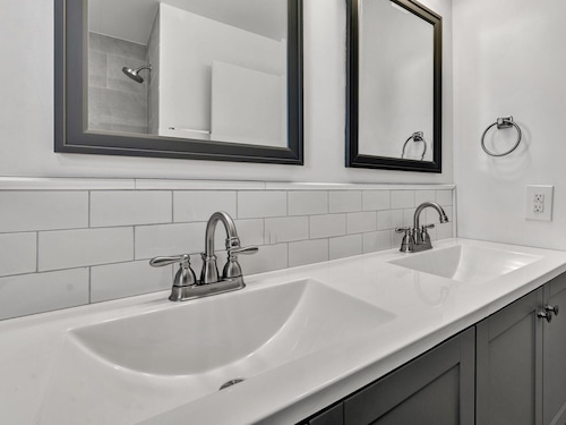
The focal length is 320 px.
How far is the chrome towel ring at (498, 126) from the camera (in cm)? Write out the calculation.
Edge pixels: (480, 136), (522, 136)
True size ~ 17.5 cm
Apparent size = 522 - 480 = 42 px
Depth = focal length * true size / apparent size = 320 * 17.5 / 42 = 133.3 cm
